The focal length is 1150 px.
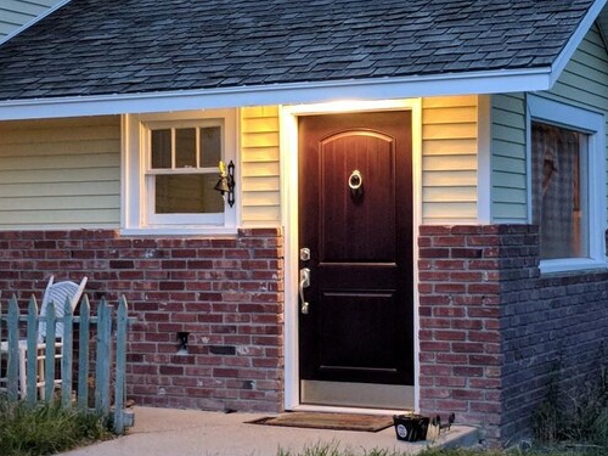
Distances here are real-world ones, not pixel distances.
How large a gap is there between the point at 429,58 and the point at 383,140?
1023mm

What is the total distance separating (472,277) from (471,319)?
304mm

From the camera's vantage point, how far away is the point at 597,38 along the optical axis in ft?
36.5

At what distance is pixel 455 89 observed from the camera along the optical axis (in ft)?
25.8

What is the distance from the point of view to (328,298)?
920 centimetres

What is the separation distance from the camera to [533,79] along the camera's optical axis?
7.62 metres

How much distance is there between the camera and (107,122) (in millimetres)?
9825

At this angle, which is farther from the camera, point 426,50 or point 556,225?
point 556,225

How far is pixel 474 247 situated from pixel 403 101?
49.6 inches

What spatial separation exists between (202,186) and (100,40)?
182 cm

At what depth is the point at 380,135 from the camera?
9.00m

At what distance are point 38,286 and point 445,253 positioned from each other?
12.2 feet

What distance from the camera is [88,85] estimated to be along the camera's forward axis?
9.27 m

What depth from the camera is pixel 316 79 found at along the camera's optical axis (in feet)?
27.1

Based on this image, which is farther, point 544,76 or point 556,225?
point 556,225

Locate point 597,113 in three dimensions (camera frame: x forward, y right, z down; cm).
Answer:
(1120, 284, -111)

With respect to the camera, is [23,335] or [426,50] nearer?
[426,50]

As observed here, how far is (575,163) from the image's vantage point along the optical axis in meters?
10.8

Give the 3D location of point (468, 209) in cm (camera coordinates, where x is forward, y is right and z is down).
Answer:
(855, 122, -14)

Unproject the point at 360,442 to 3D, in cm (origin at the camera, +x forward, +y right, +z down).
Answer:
(788, 39, 146)

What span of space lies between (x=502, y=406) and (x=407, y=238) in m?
1.45
